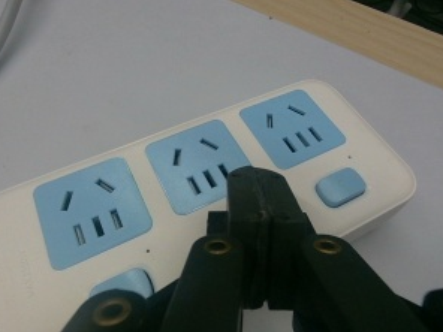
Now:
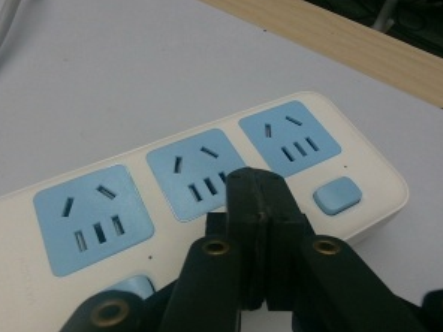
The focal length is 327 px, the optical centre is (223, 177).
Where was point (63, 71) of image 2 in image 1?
[67, 64]
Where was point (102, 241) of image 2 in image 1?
[100, 235]
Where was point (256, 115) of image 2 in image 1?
[258, 105]
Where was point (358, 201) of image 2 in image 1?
[362, 192]
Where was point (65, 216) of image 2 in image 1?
[64, 209]
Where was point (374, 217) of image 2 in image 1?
[379, 209]
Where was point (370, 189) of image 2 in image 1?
[375, 180]
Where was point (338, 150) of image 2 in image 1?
[343, 140]
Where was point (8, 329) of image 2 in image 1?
[8, 321]
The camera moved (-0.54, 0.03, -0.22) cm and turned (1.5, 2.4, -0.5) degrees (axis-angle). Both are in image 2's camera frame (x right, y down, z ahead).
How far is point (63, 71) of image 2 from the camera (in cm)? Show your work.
Match in image 1: (67, 64)
Lens distortion: small
Corrected for the turn = (67, 64) rotated by (-1.5, -2.4, 0.5) degrees = (52, 70)
Disparity in x = 52 − 63 = -11 px
Pixels from centre = 52 − 223 = -171 px
Depth = (focal length × move right − pixels from centre × move ahead) / disparity = (327 × (-0.54) − (-171) × (-0.22)) / (-11) = (-176.58 − 37.62) / (-11) = -214.2 / (-11) = 19.5 cm
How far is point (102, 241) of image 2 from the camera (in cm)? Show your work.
Match in image 1: (100, 235)
Lens distortion: small
Corrected for the turn = (100, 235) rotated by (-1.5, -2.4, 0.5) degrees = (83, 244)
Disparity in x = 83 − 102 = -19 px
Pixels from centre = 83 − 223 = -140 px
Depth = (focal length × move right − pixels from centre × move ahead) / disparity = (327 × (-0.54) − (-140) × (-0.22)) / (-19) = (-176.58 − 30.8) / (-19) = -207.38 / (-19) = 10.9 cm
